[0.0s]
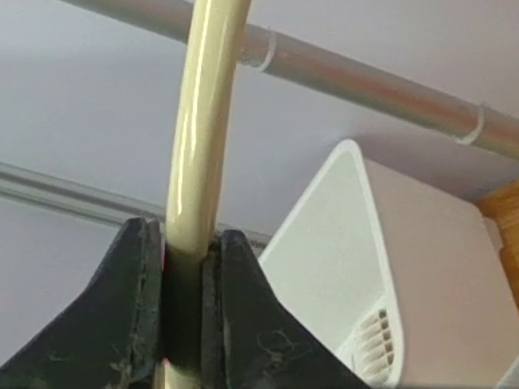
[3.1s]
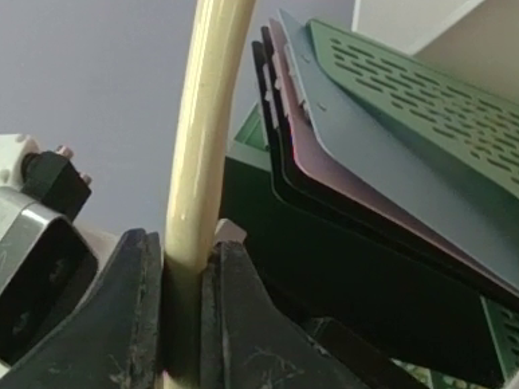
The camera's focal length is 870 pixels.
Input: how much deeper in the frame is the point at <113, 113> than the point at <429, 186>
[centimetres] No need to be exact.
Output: 27 centimetres
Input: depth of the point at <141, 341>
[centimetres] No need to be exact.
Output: 9 centimetres
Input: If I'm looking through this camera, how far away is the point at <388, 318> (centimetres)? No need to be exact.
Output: 66 centimetres
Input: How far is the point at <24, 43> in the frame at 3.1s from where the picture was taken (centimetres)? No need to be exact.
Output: 87 centimetres
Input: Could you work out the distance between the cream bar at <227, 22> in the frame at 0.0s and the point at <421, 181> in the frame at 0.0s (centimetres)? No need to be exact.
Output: 79 centimetres
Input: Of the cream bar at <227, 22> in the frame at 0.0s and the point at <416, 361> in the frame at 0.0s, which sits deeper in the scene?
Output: the point at <416, 361> in the frame at 0.0s
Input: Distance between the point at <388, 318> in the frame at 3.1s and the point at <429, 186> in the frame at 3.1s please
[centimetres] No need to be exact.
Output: 10 centimetres
